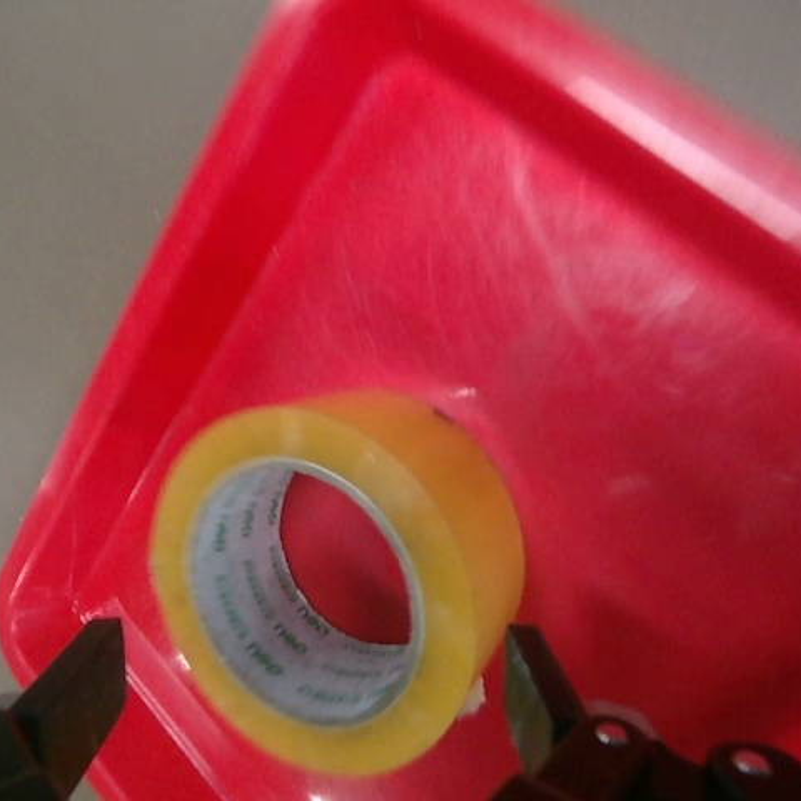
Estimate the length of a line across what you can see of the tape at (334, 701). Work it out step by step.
Physical span ≈ 11.7 cm
Edge pixels: (163, 614), (521, 559)
Apparent span = √((521 - 163)² + (614 - 559)²) = 362 px
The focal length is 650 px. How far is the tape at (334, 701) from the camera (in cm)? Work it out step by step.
Depth = focal length × physical span / apparent span = 650 × 11.7 / 362 = 21.0 cm
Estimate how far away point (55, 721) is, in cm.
11.7
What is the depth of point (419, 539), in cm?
15.9
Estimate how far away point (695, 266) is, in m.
0.168
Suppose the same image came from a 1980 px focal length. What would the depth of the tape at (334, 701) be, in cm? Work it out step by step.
Depth = focal length × physical span / apparent span = 1980 × 11.7 / 362 = 64.0 cm
